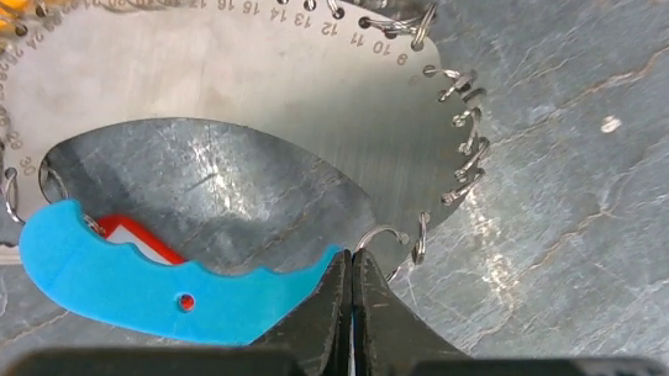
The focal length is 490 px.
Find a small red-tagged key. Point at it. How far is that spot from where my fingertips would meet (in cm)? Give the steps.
Where the fingertips would meet: at (353, 264), depth ≈ 14.9 cm
Small red-tagged key: at (120, 229), depth ≈ 18.2 cm
Ahead = object depth - fingertip depth = 18.2 - 14.9 = 3.3 cm
Right of the fingertips ≈ -8.9 cm
Down from the fingertips ≈ -0.9 cm
Total distance = sqrt(ahead^2 + right^2 + down^2) = sqrt(3.3^2 + (-8.9)^2 + (-0.9)^2) = 9.5 cm
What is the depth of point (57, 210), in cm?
17.3
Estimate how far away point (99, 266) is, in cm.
17.4
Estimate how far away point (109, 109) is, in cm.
17.4
